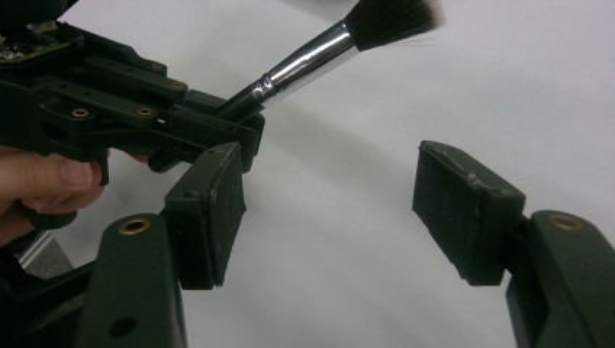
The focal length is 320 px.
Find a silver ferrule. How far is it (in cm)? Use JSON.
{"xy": [329, 50], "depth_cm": 12.2}
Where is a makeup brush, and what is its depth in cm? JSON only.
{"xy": [380, 22], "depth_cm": 11.3}
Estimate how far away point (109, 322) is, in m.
0.049
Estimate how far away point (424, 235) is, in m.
0.177
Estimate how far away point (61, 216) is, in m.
0.168
